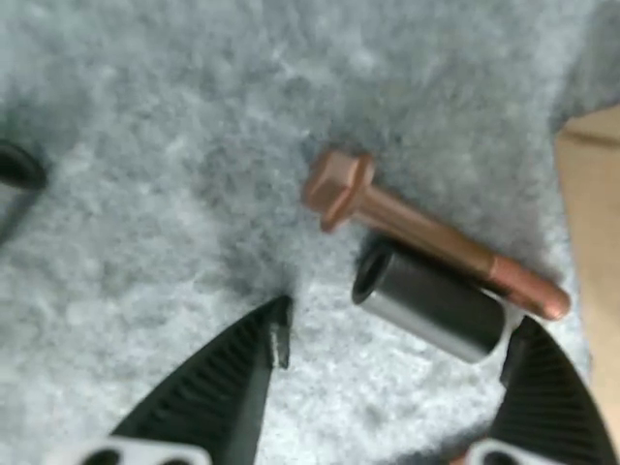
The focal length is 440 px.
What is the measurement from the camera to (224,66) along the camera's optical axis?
91 millimetres

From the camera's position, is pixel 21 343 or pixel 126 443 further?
pixel 21 343

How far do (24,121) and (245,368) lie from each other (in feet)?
0.234

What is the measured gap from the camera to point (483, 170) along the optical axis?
9.9 cm

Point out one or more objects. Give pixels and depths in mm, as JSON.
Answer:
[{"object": "black sleeve", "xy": [431, 305], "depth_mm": 97}, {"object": "box wall", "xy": [591, 194], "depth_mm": 93}, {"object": "copper bolt", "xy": [426, 237], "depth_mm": 96}]

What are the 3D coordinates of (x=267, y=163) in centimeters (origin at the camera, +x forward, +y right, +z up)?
(9.8, -1.2, 1.6)

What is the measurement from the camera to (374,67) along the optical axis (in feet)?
0.300

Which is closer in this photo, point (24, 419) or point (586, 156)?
point (586, 156)

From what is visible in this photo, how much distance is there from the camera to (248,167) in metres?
0.098

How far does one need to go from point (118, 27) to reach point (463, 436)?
5.30 inches

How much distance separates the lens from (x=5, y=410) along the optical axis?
0.396 ft

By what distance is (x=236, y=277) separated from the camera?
107 mm

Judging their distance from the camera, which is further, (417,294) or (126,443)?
(417,294)

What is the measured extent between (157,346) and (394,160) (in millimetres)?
76

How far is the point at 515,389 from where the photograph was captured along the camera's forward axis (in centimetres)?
9.5

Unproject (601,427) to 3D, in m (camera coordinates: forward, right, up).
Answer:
(0.082, 0.053, -0.036)

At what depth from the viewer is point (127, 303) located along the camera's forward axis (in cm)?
11.0

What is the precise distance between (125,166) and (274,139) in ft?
0.111
